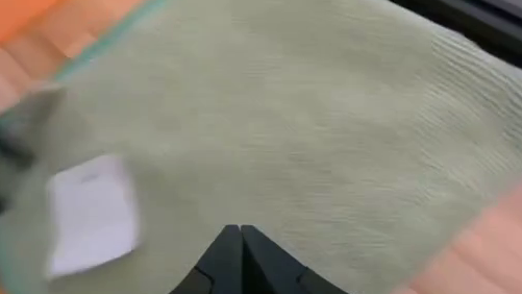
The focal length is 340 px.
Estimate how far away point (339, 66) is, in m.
0.192
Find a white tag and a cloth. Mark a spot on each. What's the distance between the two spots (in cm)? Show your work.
White tag: at (91, 189), depth ≈ 17.7 cm
Cloth: at (305, 116), depth ≈ 18.2 cm
Difference across the image ≈ 12.0 cm
Depth difference = 18.2 − 17.7 = 0.5 cm
Distance = √(difference across the image² + depth difference²) = √(12.0² + 0.5²) = 12.0 cm
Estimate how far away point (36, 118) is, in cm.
20.1
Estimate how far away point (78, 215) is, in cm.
17.2
